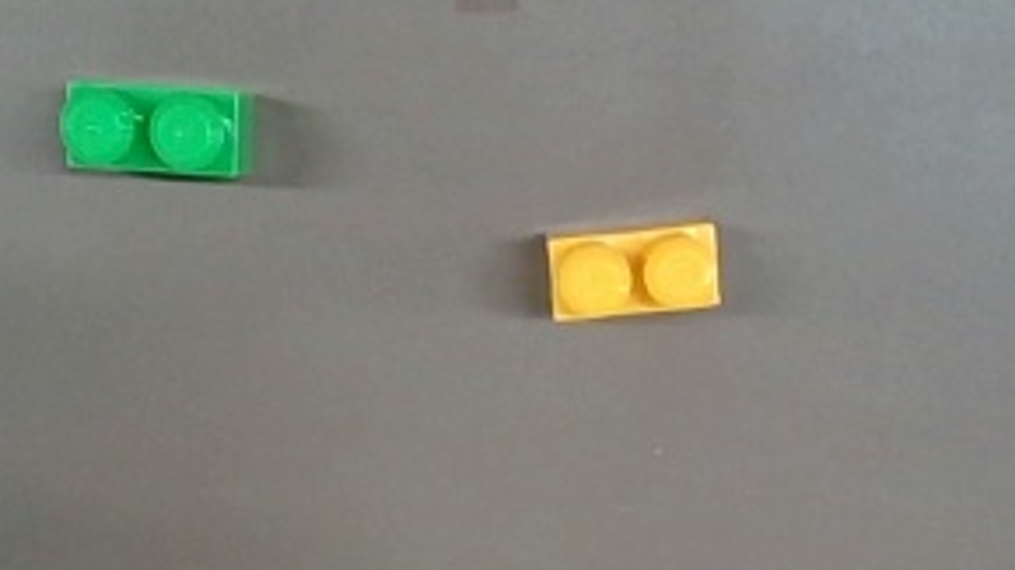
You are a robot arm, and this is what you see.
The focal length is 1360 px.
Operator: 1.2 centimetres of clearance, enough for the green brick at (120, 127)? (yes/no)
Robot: no
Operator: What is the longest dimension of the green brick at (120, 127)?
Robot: about 6.6 centimetres
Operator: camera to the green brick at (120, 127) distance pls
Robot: about 47.8 centimetres
